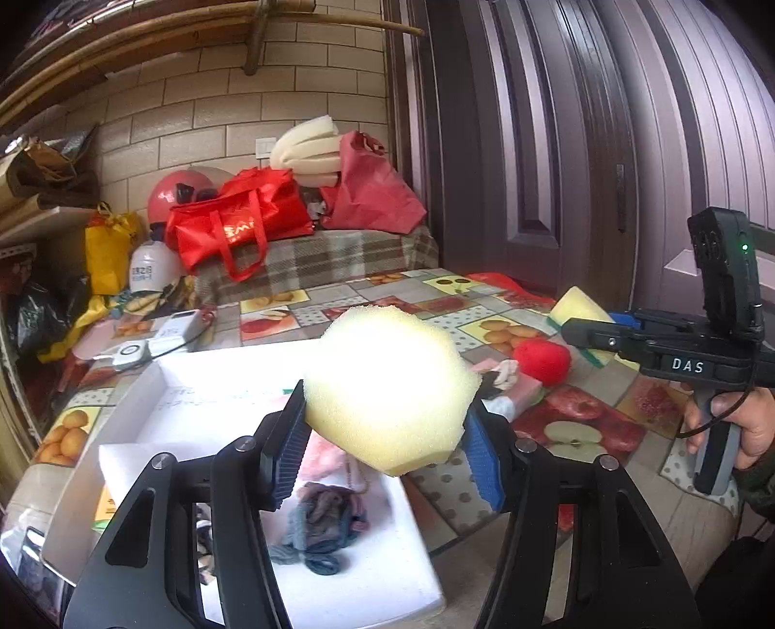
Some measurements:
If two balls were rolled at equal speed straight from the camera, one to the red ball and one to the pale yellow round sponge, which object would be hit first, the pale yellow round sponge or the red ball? The pale yellow round sponge
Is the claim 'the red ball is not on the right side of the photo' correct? No
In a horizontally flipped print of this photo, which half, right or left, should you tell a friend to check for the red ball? Left
